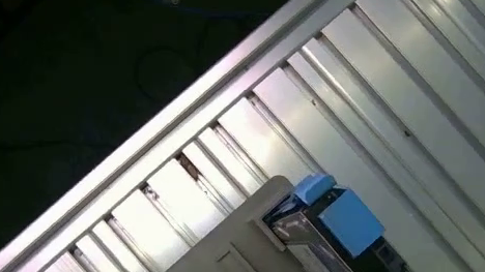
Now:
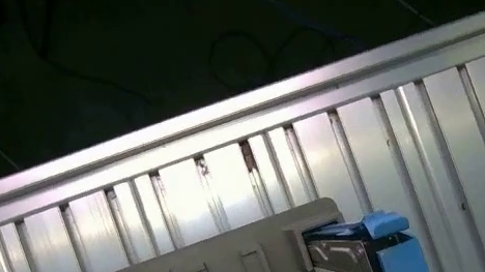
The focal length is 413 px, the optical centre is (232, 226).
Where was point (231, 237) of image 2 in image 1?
[202, 247]
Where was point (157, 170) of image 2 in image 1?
[109, 212]
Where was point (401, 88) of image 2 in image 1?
[305, 47]
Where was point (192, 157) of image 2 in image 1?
[137, 188]
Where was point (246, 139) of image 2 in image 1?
[180, 151]
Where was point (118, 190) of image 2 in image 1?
[82, 246]
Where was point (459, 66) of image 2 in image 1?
[351, 6]
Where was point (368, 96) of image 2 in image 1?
[278, 67]
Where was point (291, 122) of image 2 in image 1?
[216, 119]
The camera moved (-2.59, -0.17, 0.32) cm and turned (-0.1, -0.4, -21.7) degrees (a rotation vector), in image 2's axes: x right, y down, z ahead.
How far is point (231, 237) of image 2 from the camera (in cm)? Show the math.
Match in image 1: (202, 247)
Lens distortion: small
Corrected for the turn = (202, 247) rotated by (0.1, 0.4, 21.7) degrees = (199, 234)
Shift in x = 199 - 231 = -32 px
Pixels from centre = 199 - 232 = -33 px
Depth = (focal length * move right - pixels from centre * move ahead) / shift = (413 * (-2.59) - (-33) * 0.32) / (-32) = (-1069.67 - (-10.56)) / (-32) = -1059.11 / (-32) = 33.1 cm
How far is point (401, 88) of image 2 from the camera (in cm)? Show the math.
Match in image 1: (305, 47)
Lens distortion: small
Corrected for the turn = (305, 47) rotated by (0.1, 0.4, 21.7) degrees = (369, 86)
Shift in x = 369 - 401 = -32 px
Pixels from centre = 369 - 232 = 137 px
Depth = (focal length * move right - pixels from centre * move ahead) / shift = (413 * (-2.59) - 137 * 0.32) / (-32) = (-1069.67 - 43.84) / (-32) = -1113.51 / (-32) = 34.8 cm
